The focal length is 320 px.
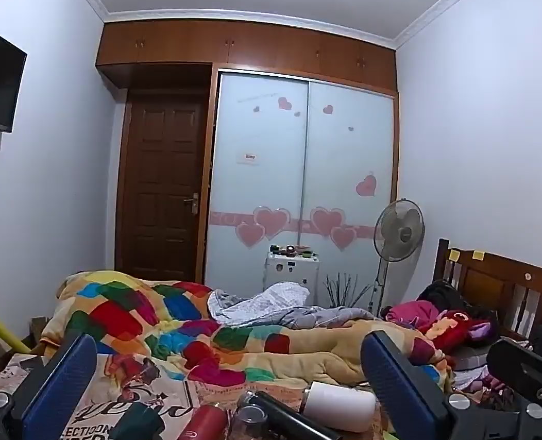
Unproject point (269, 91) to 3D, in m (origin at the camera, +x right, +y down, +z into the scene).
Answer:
(0.007, -1.013, 2.361)

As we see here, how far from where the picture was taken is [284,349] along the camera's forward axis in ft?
3.175

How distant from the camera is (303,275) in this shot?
82.81 inches

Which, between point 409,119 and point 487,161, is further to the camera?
point 409,119

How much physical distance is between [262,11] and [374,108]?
1211 millimetres

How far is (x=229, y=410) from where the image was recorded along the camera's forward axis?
22.24 inches

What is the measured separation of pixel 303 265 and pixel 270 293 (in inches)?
31.37

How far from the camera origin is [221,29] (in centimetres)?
222.4

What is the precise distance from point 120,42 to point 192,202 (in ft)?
5.325

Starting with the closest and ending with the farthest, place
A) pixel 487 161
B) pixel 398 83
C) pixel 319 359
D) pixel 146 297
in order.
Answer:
pixel 319 359
pixel 146 297
pixel 487 161
pixel 398 83

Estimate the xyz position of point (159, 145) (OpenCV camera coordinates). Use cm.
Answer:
(-104.9, -72.9, 285.0)

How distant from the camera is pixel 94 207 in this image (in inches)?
97.77

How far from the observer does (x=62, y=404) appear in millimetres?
72

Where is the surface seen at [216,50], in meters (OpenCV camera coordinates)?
(-0.392, -1.350, 2.235)

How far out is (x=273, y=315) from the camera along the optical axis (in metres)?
1.109

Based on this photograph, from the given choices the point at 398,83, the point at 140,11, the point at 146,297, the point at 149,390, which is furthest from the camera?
the point at 398,83

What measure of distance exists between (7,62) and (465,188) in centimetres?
251.0

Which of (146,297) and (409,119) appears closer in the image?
(146,297)

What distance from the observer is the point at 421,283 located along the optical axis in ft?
6.610

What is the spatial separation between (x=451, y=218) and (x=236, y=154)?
1590mm

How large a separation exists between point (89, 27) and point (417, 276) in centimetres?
309.6

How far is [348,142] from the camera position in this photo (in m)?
2.446
